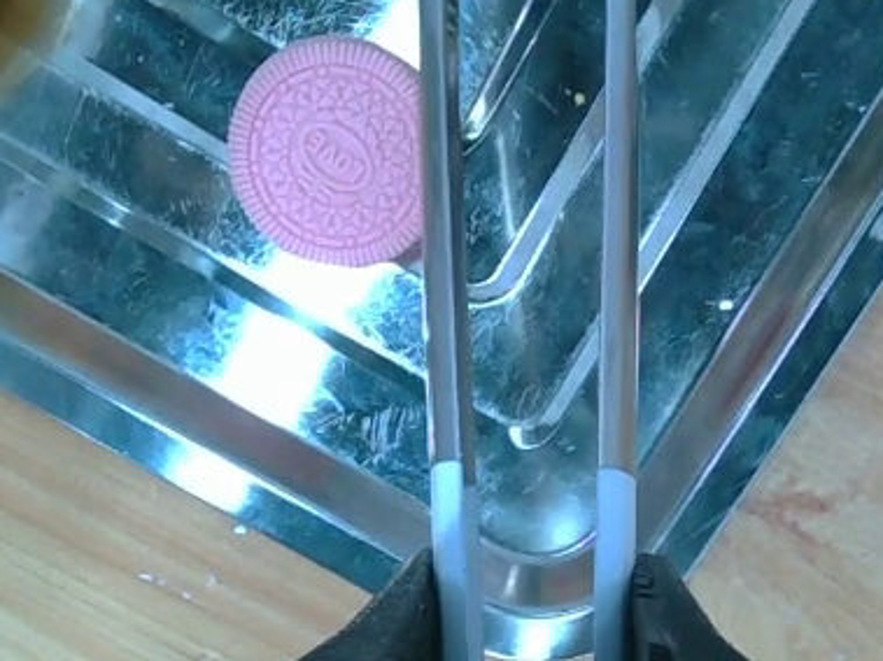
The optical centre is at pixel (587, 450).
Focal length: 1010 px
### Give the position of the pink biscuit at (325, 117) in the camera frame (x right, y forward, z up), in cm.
(-5.2, 19.6, 6.6)

